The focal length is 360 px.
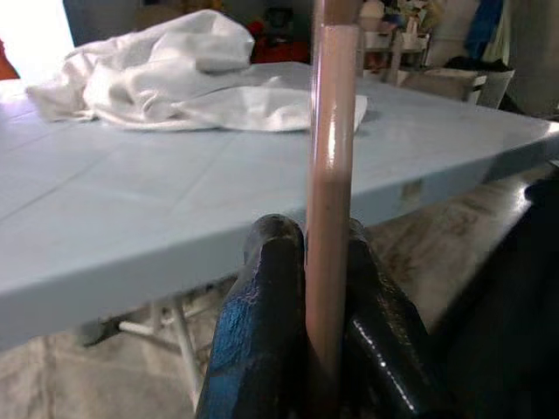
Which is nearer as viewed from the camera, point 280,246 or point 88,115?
point 280,246

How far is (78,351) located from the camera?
1.029m

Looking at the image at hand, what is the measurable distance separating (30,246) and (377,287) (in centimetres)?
26.9

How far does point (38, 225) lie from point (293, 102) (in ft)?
1.123

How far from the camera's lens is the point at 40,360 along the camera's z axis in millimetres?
1003

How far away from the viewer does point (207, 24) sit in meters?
0.549

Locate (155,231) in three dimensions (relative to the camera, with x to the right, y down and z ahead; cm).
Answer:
(-9.6, 1.7, 26.8)

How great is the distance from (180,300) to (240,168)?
476mm

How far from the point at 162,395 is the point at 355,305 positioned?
1.031m

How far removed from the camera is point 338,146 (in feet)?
0.199

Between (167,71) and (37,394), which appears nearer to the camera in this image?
(167,71)

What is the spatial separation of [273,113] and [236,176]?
0.508 feet

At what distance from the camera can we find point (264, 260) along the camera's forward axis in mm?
69

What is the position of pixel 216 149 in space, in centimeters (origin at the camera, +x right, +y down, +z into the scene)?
(-7.7, -7.0, 41.8)

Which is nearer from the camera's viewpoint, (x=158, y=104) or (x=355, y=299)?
(x=355, y=299)

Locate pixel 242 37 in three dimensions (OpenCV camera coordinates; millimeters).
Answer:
(-57, -251, 516)

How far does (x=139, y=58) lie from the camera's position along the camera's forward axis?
0.496m

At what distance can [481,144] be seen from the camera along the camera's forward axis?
1.553 feet

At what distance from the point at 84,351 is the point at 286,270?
1194 mm

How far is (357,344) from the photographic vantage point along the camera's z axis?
0.056m

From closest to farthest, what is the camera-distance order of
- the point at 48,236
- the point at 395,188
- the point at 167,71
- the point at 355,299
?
the point at 355,299
the point at 48,236
the point at 395,188
the point at 167,71

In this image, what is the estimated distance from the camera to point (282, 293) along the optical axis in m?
0.061

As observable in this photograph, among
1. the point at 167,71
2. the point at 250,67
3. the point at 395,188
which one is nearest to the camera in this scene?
the point at 395,188
